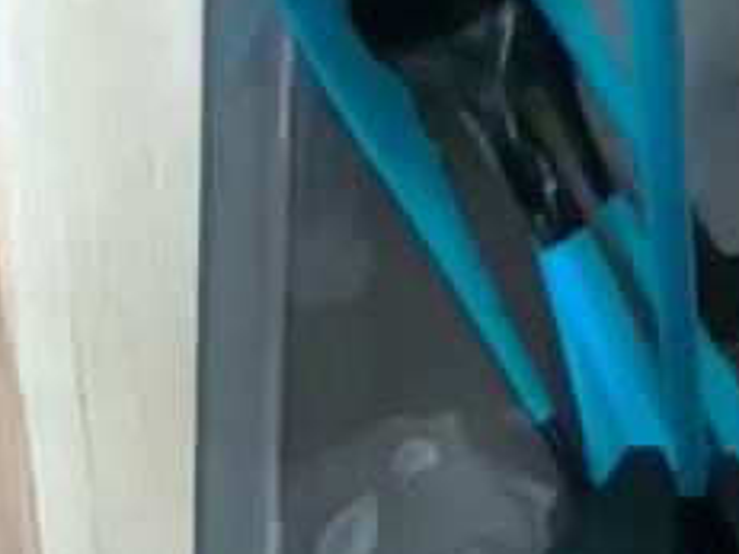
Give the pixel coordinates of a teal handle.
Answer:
(651,81)

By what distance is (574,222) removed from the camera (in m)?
0.18

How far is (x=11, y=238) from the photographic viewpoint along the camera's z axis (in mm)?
207

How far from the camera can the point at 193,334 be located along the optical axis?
20.8cm

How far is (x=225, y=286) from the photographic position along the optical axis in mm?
207

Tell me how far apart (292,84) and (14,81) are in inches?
1.91

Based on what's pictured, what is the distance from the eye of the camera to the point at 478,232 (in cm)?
20.0

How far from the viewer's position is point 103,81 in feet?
0.67

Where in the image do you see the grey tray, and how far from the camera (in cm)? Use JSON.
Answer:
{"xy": [244, 369], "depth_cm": 20.9}

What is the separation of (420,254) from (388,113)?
0.100 feet

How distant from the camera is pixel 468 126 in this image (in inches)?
7.19

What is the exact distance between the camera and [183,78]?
0.20m

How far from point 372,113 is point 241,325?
0.160 feet

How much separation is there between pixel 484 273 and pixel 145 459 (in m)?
0.07

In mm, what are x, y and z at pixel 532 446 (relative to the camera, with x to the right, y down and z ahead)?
(34, 35, 210)

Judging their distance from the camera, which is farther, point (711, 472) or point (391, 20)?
point (391, 20)

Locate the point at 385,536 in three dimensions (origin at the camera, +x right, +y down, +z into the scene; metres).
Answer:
(0.004, 0.052, 0.211)

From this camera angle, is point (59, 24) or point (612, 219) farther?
point (59, 24)
